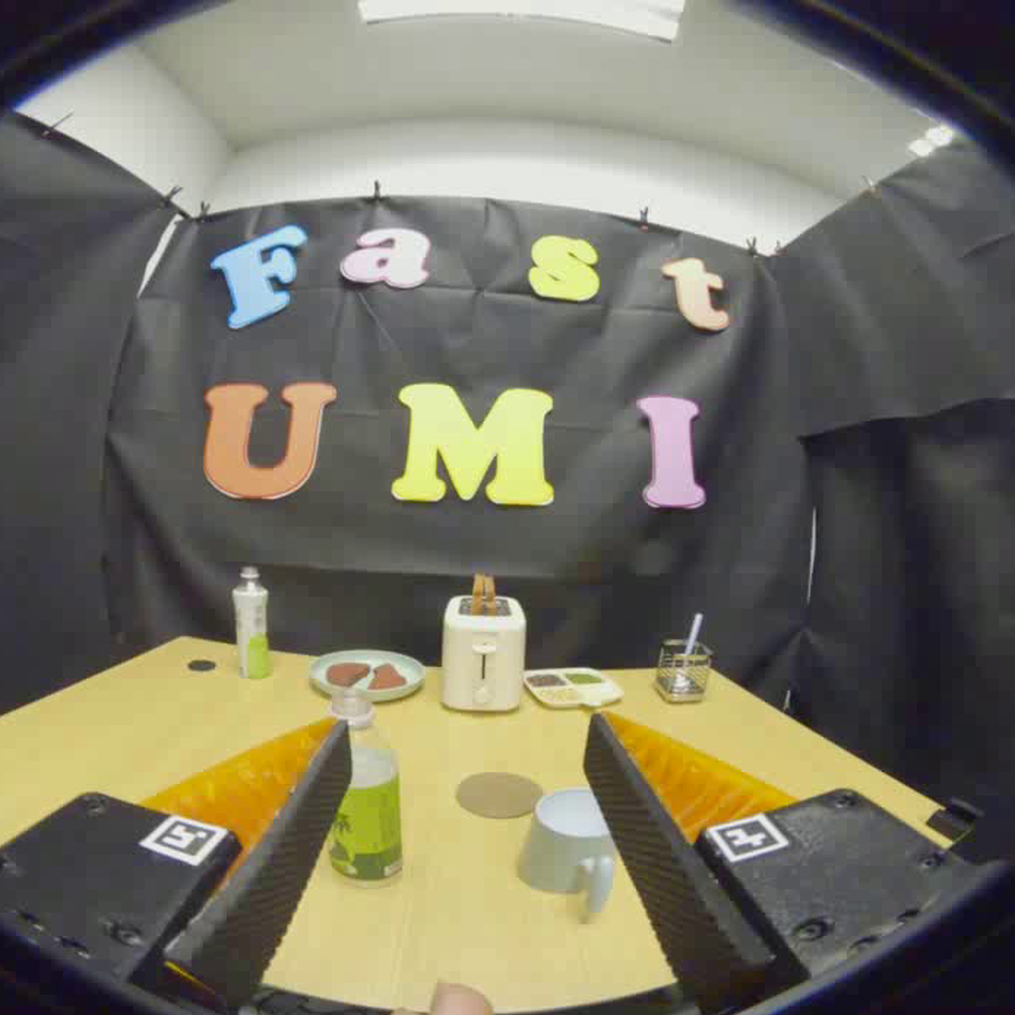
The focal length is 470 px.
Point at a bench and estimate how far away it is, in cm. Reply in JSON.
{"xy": [110, 731], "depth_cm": 40.8}
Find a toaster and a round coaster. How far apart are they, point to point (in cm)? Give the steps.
Toaster: at (481, 653), depth ≈ 66.1 cm
Round coaster: at (499, 794), depth ≈ 43.0 cm
Difference in the image plane ≈ 12.4 cm
Depth difference = 66.1 − 43.0 = 23.1 cm
Total distance = √(difference in the image plane² + depth difference²) = √(12.4² + 23.1²) = 26.2 cm
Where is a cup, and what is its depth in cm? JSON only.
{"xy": [566, 844], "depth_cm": 25.6}
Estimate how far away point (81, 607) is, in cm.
75.6
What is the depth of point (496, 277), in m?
1.027
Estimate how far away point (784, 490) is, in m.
1.024
